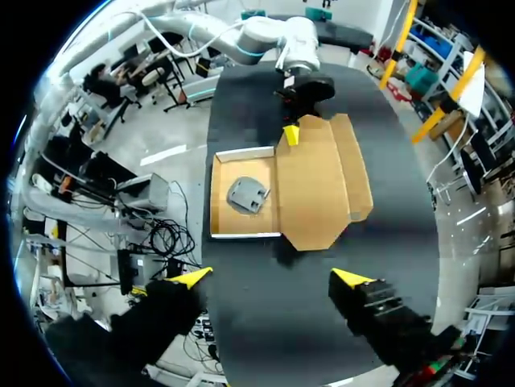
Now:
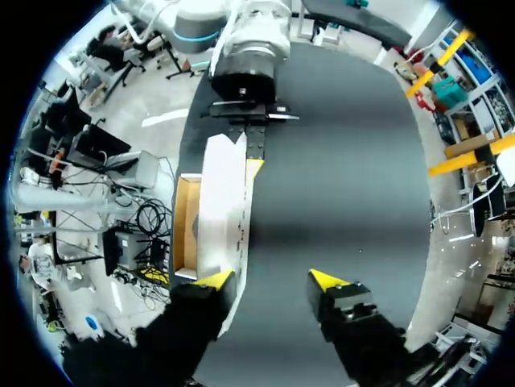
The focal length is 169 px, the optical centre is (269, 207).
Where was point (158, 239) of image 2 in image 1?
[173, 258]
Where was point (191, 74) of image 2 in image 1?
[187, 106]
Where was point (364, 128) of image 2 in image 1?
[346, 112]
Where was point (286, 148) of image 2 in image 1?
hidden
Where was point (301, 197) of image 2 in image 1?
hidden
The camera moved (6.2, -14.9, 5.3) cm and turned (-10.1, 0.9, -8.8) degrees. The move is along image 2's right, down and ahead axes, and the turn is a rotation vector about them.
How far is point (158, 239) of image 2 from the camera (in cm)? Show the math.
Match in image 1: (173, 258)
Lens distortion: too large to triangulate
Estimated depth ≈ 95.4 cm
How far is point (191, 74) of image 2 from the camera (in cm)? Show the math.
Match in image 1: (187, 106)
Lens distortion: too large to triangulate
Estimated depth ≈ 119.6 cm
